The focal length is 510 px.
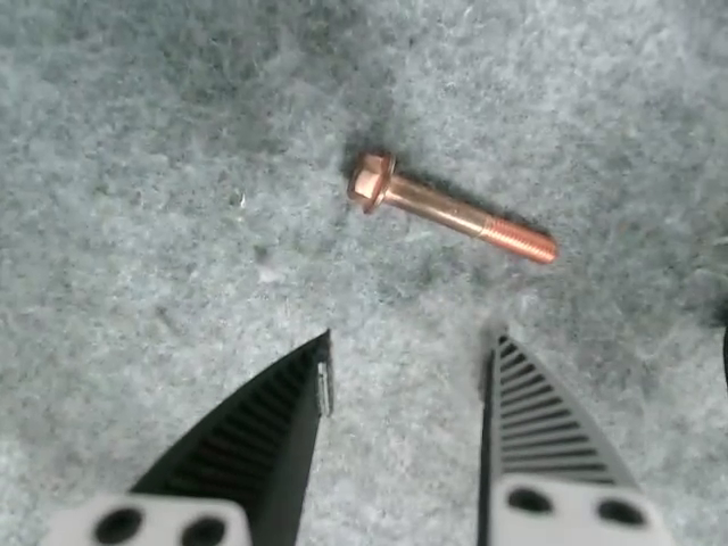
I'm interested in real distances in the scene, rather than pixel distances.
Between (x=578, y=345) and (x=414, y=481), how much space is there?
0.260ft

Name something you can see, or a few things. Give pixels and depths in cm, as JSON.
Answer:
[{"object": "copper bolt", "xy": [451, 213], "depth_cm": 16.3}]

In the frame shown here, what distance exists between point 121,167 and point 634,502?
161 mm

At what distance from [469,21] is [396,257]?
0.076 m

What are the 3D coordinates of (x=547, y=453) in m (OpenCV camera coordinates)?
(0.029, 0.029, 0.082)

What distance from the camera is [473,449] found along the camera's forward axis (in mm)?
192

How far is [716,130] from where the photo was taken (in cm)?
16.5

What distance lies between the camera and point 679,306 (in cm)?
18.0

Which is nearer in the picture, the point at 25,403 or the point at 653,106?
the point at 653,106

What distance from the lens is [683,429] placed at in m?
0.192

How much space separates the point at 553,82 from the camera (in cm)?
16.0

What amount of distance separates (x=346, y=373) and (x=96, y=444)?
95 mm

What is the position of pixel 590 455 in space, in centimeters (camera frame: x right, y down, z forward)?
(3.6, 2.9, 8.1)

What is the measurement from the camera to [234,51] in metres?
0.156

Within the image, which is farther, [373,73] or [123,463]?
[123,463]

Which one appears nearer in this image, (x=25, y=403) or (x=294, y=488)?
(x=294, y=488)

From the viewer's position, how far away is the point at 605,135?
16.4 cm

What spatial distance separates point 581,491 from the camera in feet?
0.236
